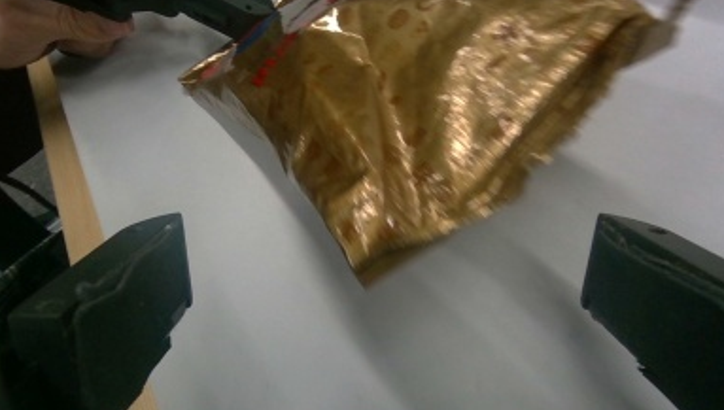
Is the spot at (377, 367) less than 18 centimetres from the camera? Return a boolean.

True

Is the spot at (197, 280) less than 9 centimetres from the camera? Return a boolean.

False

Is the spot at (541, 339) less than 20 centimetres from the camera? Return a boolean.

True

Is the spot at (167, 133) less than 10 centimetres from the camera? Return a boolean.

False

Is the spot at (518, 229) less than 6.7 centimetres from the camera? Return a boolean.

False

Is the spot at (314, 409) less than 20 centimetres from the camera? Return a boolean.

True

